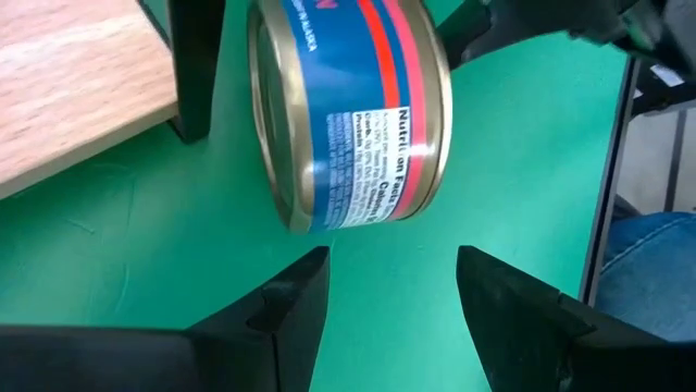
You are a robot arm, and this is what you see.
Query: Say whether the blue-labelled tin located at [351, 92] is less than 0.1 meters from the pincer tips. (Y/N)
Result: Y
